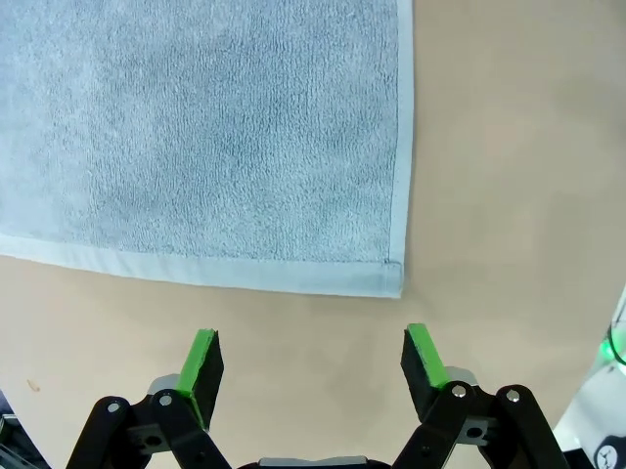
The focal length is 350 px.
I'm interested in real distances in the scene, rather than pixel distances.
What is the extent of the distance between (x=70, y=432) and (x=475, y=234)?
429 mm

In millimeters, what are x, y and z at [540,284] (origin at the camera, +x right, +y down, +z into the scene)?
(128, 24, 170)

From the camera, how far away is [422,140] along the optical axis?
153mm

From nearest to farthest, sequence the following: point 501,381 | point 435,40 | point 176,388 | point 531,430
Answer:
point 531,430 → point 176,388 → point 435,40 → point 501,381

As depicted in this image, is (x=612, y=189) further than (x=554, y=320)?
No

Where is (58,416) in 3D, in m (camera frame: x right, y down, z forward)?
(-0.277, 0.192, 0.281)

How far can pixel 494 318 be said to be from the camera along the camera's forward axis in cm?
18.0

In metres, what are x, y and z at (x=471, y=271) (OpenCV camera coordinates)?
(0.083, 0.016, 0.172)

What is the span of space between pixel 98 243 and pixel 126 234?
0.03 meters

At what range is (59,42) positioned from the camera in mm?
149

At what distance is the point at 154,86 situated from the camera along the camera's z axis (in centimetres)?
15.6

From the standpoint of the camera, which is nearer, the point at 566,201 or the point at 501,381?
the point at 566,201

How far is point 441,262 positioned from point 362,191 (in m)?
0.06

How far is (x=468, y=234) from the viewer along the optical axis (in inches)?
6.52

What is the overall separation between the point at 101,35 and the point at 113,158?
0.07m

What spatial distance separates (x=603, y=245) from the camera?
0.514 ft

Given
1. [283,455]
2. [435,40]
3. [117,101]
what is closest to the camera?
[435,40]

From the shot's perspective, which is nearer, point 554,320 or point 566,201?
point 566,201

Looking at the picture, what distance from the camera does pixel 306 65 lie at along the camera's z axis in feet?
0.48

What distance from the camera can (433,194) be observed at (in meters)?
0.16

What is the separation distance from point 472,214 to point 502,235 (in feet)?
0.07

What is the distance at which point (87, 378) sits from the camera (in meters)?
0.24

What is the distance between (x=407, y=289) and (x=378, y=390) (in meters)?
0.07
